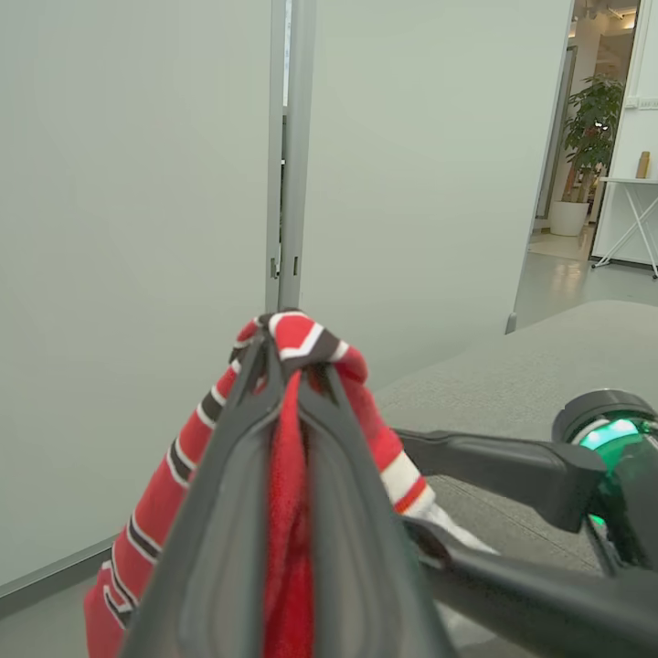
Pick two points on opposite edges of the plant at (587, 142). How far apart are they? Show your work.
Actual size ≈ 108.6 cm
Edges: (577, 201), (599, 74)
Apparent size = √((599 - 577)² + (201 - 74)²) = 129 px
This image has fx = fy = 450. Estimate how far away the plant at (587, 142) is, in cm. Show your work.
Depth = focal length × actual size / apparent size = 450 × 108.6 / 129 = 378.8 cm
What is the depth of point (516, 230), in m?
1.346
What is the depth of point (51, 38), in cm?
48.0
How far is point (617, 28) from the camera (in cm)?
372.6
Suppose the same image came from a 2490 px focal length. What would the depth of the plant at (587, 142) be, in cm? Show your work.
Depth = focal length × actual size / apparent size = 2490 × 108.6 / 129 = 2096.2 cm
